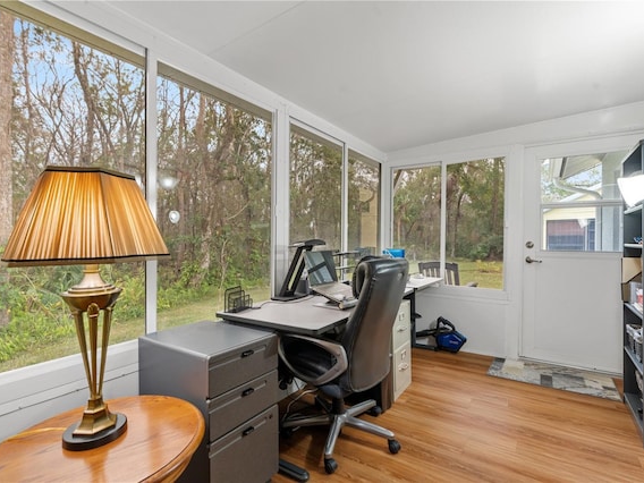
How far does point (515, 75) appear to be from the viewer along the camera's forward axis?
91.1 inches

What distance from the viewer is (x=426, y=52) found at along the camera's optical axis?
6.62ft

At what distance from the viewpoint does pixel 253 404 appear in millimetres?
1506

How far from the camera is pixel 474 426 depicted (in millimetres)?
2150

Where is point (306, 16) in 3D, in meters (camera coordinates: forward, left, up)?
(1.68, 0.08, 1.13)

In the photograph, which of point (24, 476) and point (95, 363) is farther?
point (95, 363)

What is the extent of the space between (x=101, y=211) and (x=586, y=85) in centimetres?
318

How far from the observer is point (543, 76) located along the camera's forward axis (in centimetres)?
234

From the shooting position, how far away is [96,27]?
4.99 ft

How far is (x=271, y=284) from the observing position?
2.52 meters

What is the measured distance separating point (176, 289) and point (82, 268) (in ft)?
1.65

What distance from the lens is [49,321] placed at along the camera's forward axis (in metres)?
1.42

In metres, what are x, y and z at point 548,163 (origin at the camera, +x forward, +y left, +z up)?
(3.25, -2.16, 0.74)

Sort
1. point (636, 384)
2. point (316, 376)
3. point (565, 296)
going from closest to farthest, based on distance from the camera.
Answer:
point (316, 376) < point (636, 384) < point (565, 296)

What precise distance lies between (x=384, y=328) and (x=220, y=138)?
5.07ft

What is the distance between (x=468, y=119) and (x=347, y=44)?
1.68 metres

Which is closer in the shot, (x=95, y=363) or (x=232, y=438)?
(x=95, y=363)

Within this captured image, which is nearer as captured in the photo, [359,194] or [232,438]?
[232,438]

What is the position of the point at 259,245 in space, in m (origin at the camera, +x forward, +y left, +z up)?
(2.44, 0.46, -0.03)

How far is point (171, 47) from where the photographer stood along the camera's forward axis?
1794 millimetres

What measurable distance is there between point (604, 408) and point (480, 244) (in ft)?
5.46

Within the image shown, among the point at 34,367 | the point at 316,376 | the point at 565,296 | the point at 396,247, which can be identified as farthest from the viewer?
the point at 396,247

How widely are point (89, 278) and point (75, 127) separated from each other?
86 centimetres
